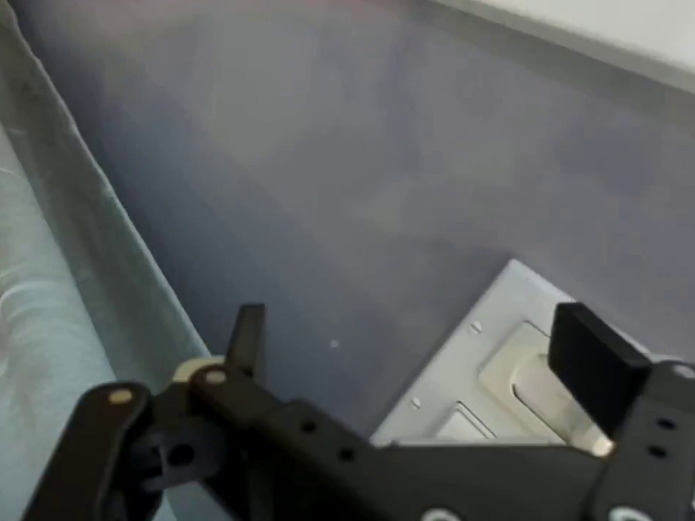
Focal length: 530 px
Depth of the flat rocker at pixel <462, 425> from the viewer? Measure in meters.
Looks like 0.238 m.
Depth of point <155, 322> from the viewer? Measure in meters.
Looks like 0.326 m.
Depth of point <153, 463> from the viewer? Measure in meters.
Looks like 0.107 m.
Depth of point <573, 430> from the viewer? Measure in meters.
Looks like 0.211 m.
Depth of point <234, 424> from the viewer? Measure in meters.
Looks like 0.097 m.
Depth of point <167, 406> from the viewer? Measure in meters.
Looks like 0.111 m.
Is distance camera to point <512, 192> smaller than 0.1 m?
no
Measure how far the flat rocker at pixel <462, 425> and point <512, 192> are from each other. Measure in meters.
About 0.109 m, straight-line.
